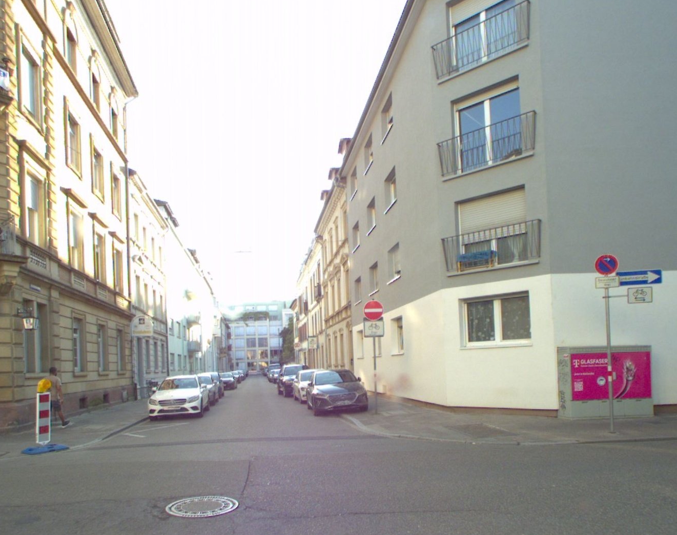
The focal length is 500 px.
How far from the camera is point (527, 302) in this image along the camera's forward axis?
1332 cm

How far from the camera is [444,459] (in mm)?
7400

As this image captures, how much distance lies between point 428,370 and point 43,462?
10.9 metres

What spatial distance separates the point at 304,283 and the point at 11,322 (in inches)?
1632

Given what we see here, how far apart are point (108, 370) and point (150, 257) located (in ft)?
38.1

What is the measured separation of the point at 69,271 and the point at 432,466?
15207mm

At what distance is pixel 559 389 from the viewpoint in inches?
480

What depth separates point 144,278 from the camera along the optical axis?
2903 centimetres

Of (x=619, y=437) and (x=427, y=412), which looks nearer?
(x=619, y=437)

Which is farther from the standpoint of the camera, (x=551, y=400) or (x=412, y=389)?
(x=412, y=389)

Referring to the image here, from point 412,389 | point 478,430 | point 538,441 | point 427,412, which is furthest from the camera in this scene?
point 412,389

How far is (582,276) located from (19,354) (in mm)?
14514

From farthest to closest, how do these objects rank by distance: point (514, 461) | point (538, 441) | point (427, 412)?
point (427, 412), point (538, 441), point (514, 461)

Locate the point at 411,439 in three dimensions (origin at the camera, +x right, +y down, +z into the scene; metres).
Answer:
(1.47, 3.44, 9.90)

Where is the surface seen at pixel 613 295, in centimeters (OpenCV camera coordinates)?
(647, 76, 1291)

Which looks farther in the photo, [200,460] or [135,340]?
[135,340]

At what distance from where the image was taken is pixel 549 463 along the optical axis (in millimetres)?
7161

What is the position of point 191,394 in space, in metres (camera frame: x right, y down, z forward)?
(-4.94, 4.16, 15.77)

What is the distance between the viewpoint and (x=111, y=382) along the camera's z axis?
20837 mm

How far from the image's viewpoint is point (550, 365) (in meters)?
12.4

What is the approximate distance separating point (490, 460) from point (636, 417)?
635 cm

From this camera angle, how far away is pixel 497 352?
1318 cm

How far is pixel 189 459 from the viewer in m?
7.47
